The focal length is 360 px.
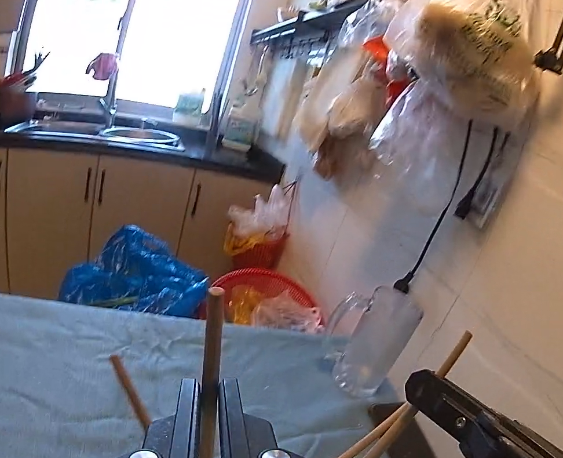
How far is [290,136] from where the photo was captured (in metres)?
1.422

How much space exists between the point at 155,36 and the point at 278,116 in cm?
82.8

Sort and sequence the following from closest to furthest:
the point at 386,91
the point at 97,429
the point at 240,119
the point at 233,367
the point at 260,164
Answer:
the point at 97,429
the point at 233,367
the point at 386,91
the point at 260,164
the point at 240,119

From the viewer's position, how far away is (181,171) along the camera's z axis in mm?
1304

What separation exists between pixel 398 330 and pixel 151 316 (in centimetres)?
35.3

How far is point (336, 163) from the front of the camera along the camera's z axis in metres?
1.038

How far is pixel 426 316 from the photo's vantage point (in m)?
0.661

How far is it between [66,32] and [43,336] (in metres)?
1.794

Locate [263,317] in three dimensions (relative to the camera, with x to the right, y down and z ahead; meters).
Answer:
(-0.044, 0.228, 0.905)

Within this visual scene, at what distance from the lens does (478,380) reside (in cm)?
50.9

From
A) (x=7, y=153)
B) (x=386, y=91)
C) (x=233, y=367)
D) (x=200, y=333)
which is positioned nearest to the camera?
(x=233, y=367)

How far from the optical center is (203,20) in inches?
65.68

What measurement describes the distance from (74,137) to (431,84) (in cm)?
119.0

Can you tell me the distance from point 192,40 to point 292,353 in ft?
5.723

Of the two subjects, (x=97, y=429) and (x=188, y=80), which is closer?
(x=97, y=429)

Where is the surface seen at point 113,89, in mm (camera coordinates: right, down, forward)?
(-778, -729, 1538)

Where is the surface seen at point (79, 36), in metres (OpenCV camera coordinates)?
(-0.971, -1.080, 1.468)

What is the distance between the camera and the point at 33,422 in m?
0.250

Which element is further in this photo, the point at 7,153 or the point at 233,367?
the point at 7,153

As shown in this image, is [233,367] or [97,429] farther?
[233,367]

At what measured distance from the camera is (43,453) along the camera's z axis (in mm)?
226

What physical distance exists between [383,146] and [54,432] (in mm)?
691

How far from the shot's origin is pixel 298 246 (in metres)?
1.216
